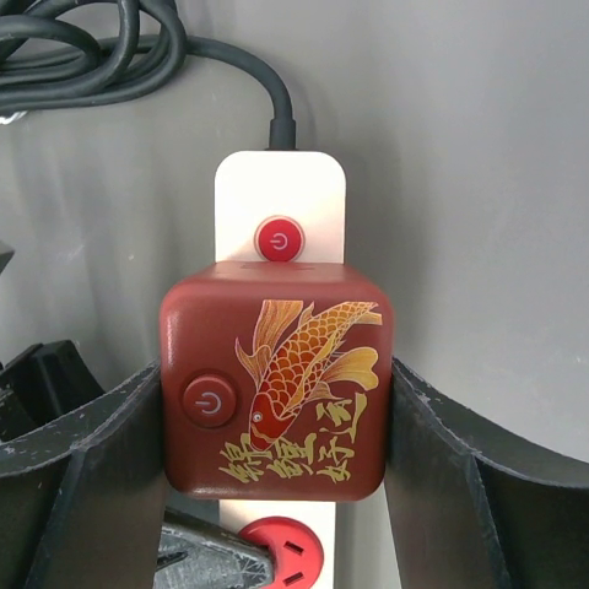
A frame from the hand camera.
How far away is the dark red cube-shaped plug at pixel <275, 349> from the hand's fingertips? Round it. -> approx. 4 cm
